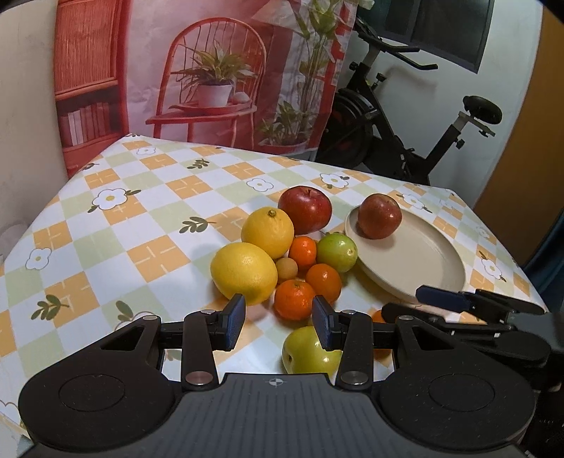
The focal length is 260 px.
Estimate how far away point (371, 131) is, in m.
1.271
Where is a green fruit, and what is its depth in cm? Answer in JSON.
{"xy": [337, 252], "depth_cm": 27.1}
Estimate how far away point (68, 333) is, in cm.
17.3
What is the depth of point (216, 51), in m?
0.686
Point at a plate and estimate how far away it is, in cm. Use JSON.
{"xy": [416, 256], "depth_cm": 34.8}
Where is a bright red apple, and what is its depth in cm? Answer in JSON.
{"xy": [308, 207], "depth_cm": 30.5}
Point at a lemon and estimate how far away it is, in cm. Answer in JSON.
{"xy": [241, 267], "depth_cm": 21.8}
